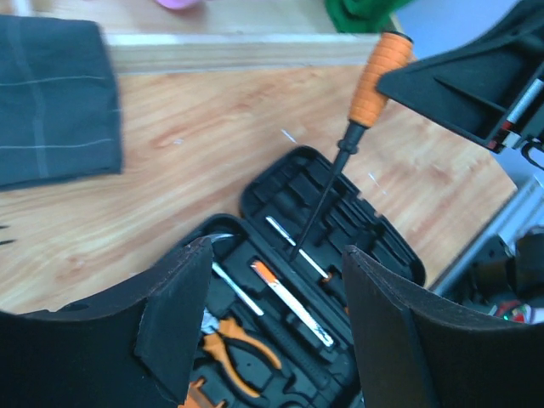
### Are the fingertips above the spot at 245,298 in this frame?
Yes.

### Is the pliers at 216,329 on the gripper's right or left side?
My answer: left.

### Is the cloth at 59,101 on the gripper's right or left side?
My answer: left.

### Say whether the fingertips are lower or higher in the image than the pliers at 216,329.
In the image, the fingertips appear higher than the pliers at 216,329.

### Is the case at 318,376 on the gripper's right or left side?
My answer: right.

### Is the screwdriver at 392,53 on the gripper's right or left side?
My answer: right.

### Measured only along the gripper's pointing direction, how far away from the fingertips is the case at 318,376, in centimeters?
0.9 centimeters.

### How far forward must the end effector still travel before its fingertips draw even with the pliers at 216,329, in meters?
0.037 meters more.

